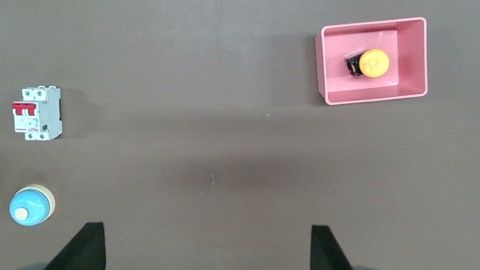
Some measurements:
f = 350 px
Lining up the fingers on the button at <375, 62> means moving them 20.3 centimeters right and 8.3 centimeters up.
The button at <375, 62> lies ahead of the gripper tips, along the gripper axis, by 31.5 centimeters.
